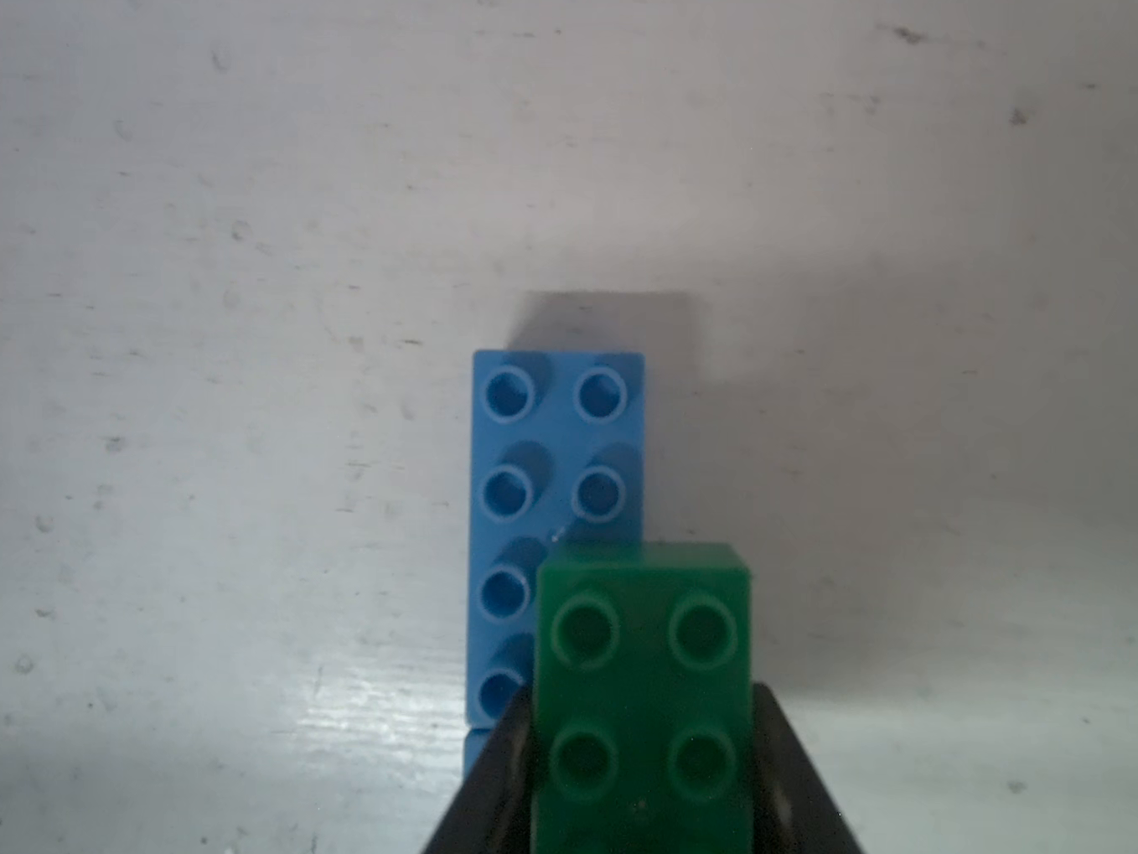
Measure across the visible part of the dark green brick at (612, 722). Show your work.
Real size ≈ 3.1 cm
Edge pixels: (535, 722), (751, 722)
Apparent size = 751 - 535 = 216 px
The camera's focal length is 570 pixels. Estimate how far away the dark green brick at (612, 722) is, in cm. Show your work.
Depth = focal length × real size / apparent size = 570 × 3.1 / 216 = 8.2 cm
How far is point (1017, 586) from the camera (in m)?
0.124
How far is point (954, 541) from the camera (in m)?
0.124
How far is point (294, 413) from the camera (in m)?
0.120
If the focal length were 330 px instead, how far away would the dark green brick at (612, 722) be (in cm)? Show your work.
Depth = focal length × real size / apparent size = 330 × 3.1 / 216 = 4.7 cm
